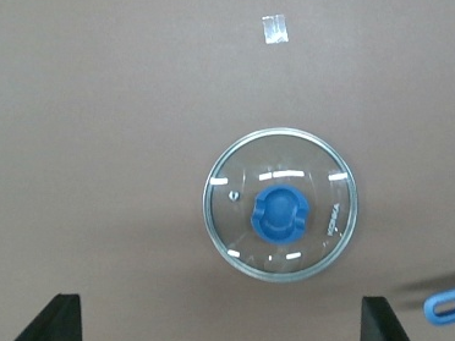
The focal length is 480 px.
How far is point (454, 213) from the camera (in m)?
0.525
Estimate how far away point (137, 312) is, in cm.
53.8
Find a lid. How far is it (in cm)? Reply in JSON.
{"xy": [281, 205], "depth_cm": 48.6}
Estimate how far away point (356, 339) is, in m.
0.530
